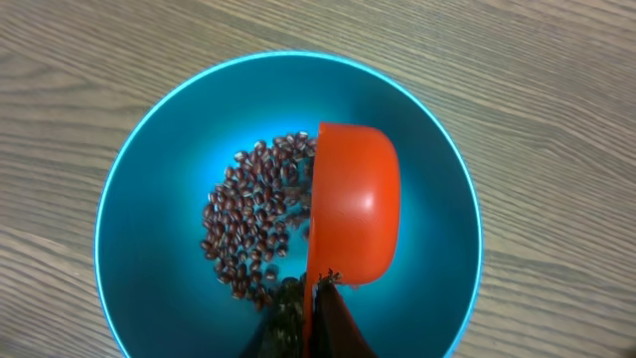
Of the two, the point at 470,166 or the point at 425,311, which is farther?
the point at 470,166

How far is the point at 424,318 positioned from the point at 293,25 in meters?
0.22

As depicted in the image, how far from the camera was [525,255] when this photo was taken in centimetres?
24.4

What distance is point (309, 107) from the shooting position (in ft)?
0.59

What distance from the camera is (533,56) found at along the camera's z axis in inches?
10.09

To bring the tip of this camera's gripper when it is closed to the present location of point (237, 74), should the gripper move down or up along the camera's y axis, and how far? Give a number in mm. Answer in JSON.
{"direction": "up", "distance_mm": 82}

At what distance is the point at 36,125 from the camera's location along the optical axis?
23.9cm

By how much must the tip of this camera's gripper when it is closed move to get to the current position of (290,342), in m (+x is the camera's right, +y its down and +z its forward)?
(-0.004, -0.004, -0.035)

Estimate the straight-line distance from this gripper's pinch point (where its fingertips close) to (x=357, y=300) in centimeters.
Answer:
10.9

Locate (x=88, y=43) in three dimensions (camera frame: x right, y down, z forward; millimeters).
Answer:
(-174, -103, 245)

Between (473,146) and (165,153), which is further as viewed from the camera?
(473,146)

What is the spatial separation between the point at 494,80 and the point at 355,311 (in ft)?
0.68

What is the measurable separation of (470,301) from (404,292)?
4.8cm

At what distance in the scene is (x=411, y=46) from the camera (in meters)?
0.25

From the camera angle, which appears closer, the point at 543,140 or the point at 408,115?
the point at 408,115

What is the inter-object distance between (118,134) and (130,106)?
0.075 ft

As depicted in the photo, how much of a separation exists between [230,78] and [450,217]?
12.3 centimetres

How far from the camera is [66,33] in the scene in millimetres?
245

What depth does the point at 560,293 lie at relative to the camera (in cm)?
24.2

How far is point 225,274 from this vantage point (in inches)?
7.52

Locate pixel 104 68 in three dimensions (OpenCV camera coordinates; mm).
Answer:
(-161, -83, 244)

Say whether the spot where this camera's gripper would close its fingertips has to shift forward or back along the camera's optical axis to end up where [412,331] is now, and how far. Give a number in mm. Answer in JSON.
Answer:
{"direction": "forward", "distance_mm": 63}

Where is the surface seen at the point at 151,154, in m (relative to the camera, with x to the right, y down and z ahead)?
(-0.077, -0.011, 0.151)

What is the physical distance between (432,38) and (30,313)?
0.36 metres

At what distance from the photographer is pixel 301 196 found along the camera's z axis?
0.20 meters
